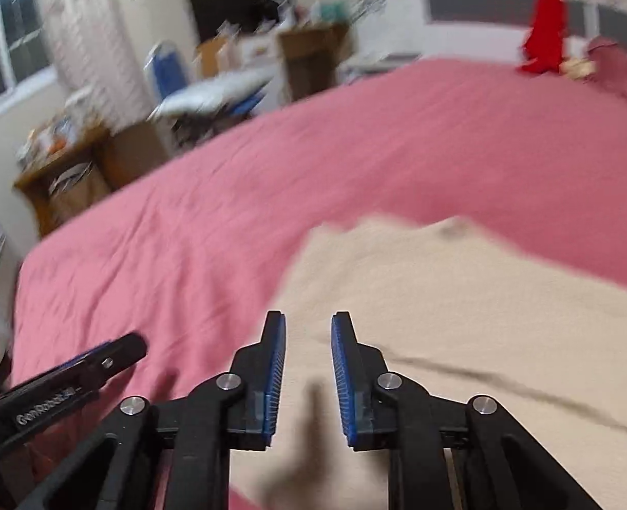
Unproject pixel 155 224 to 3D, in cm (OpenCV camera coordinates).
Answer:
(-22.0, -4.0, 40.4)

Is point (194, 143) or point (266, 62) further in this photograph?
point (266, 62)

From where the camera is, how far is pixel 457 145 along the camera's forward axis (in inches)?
16.89

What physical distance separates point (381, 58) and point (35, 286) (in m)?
1.910

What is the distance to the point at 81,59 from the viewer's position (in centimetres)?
105.9

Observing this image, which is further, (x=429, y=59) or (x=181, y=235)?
(x=429, y=59)

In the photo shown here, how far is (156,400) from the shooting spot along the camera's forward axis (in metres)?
0.194

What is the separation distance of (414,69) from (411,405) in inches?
49.70

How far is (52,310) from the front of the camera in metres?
0.299

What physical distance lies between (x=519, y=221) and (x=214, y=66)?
1741 millimetres

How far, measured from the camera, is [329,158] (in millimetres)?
460

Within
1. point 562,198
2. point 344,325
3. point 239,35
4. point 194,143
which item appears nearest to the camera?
point 344,325

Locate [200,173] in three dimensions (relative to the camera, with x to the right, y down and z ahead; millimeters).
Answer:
(-203, -144, 529)

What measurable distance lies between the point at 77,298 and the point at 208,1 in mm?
2072

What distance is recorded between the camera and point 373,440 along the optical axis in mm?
68

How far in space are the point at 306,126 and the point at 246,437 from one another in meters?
0.635

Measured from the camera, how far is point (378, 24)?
153.0 cm

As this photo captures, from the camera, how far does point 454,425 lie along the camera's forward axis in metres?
0.067

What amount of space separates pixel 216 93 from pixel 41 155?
0.917 meters

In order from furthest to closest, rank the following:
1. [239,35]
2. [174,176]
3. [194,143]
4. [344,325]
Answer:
1. [239,35]
2. [194,143]
3. [174,176]
4. [344,325]

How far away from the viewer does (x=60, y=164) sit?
1029 millimetres

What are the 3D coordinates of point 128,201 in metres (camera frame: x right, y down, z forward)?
(-0.347, -0.096, 0.516)

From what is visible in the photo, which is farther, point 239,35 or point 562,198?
point 239,35
